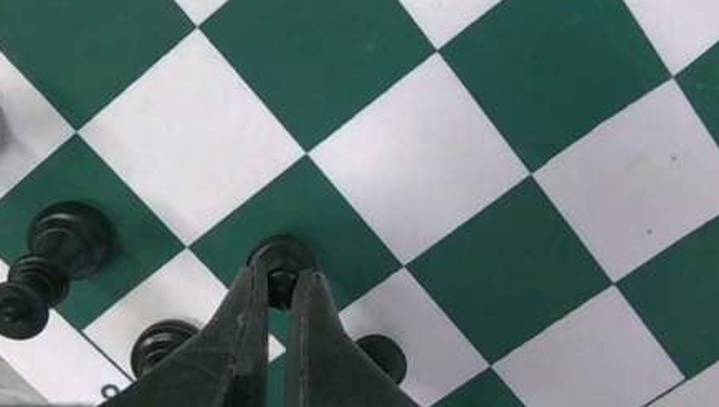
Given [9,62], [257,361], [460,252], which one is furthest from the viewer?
[460,252]

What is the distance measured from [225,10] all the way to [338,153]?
4.0 cm

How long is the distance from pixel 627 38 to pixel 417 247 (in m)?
0.066

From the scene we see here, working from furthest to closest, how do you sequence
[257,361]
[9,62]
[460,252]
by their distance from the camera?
[460,252] → [9,62] → [257,361]

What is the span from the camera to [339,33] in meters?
0.156

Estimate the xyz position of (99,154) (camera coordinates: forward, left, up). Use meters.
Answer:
(0.161, 0.060, 0.011)

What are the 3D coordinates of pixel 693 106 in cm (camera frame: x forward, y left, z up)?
(16.8, -7.5, 2.2)

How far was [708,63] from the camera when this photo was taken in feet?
0.539

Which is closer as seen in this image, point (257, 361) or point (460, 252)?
point (257, 361)

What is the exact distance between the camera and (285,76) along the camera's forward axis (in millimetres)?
158

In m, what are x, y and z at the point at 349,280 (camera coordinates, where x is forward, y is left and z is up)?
(0.177, 0.003, -0.019)

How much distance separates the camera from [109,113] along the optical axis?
15.8 cm

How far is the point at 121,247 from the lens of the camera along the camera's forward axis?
0.170m

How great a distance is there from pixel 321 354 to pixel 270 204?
0.078m

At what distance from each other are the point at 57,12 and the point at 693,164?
0.486 ft

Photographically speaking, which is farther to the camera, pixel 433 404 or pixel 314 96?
pixel 433 404

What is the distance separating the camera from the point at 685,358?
0.192 m

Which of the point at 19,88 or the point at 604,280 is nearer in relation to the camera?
the point at 19,88

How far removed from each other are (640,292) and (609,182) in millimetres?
31

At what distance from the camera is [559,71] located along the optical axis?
0.532ft

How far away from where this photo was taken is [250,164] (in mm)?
165

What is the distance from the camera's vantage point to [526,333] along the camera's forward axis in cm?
18.6

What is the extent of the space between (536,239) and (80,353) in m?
0.118
